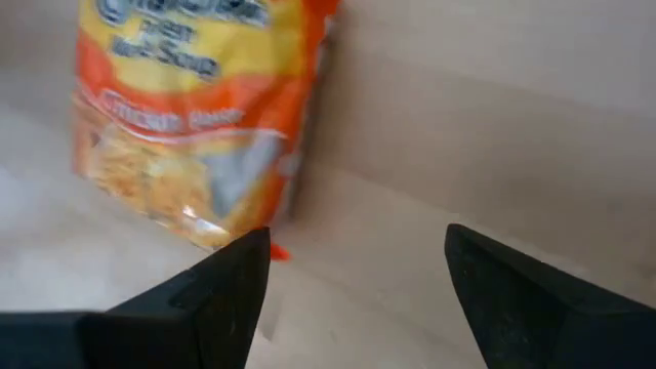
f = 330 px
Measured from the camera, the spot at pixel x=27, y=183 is 0.263 metres away.
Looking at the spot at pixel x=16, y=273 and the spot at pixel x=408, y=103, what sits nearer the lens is the spot at pixel x=408, y=103.
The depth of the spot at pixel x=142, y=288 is 0.212 metres.
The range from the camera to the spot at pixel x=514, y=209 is 0.114 metres.
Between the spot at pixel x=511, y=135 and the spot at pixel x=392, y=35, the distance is 0.056 metres.
